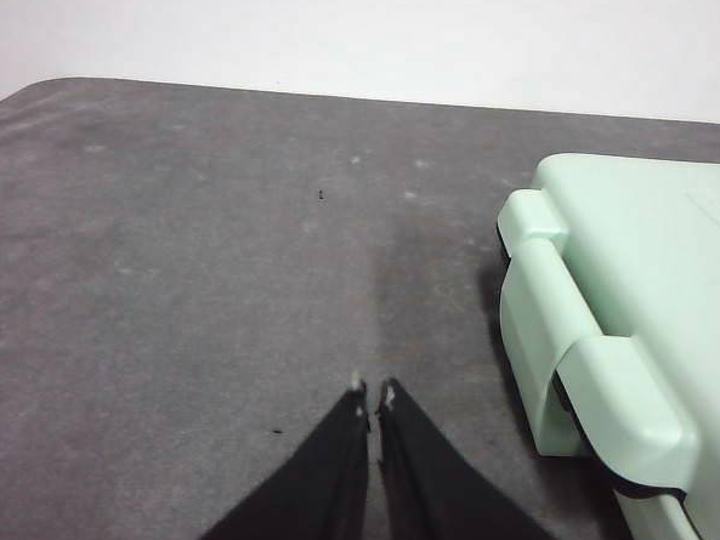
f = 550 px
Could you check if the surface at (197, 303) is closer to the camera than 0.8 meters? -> yes
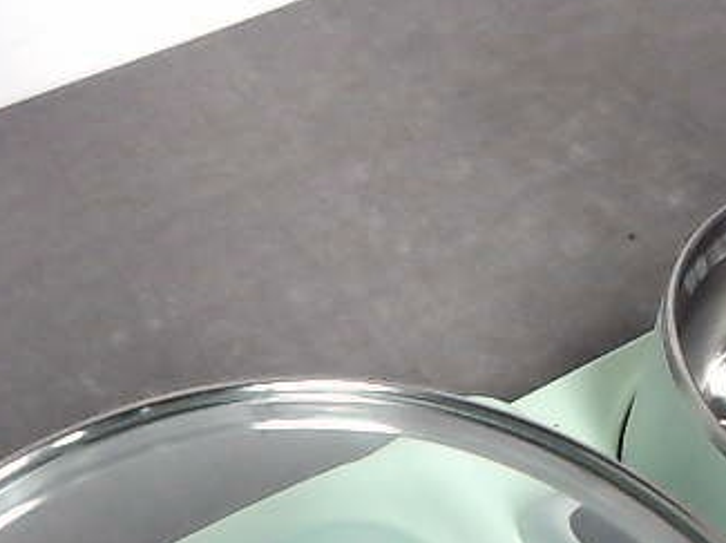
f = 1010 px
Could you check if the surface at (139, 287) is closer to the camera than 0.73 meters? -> yes
